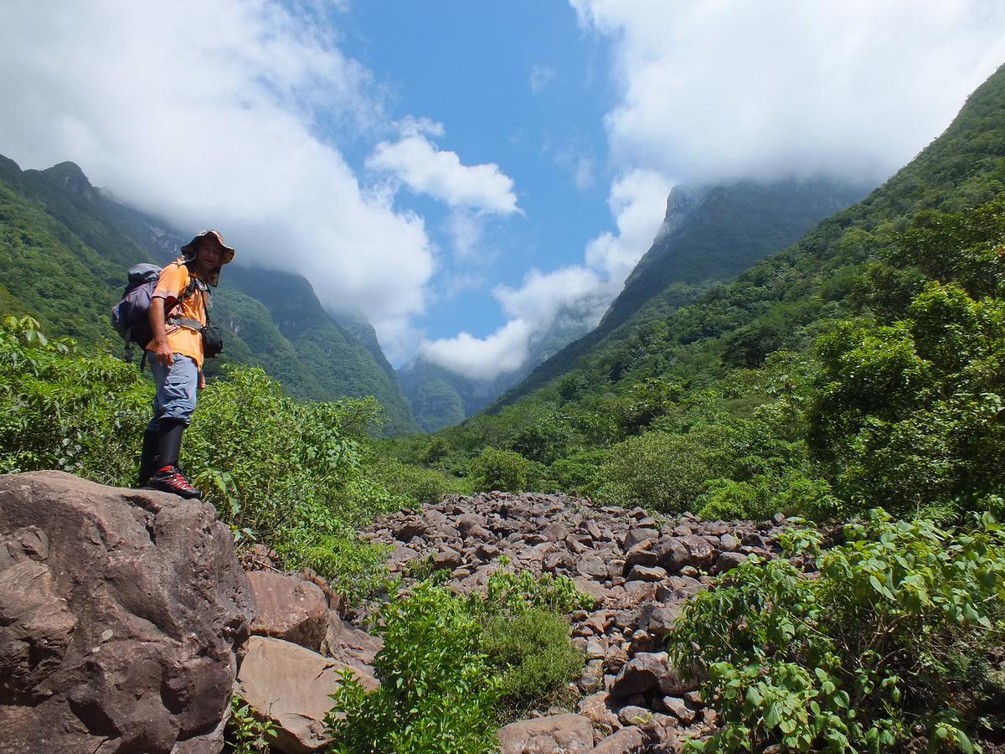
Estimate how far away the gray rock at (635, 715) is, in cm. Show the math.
Opposite edges: (617, 714), (652, 715)
Real size ≈ 33.0 cm
Apparent size = √((652 - 617)² + (715 - 714)²) = 35 px
Focal length ≈ 530 px
Distance = focal length × real size / apparent size = 530 × 33.0 / 35 = 499.7 cm
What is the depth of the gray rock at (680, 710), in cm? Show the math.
Opposite edges: (663, 697), (694, 719)
Real size ≈ 34.8 cm
Apparent size = √((694 - 663)² + (719 - 697)²) = 38 px
Distance = focal length × real size / apparent size = 530 × 34.8 / 38 = 485.4 cm
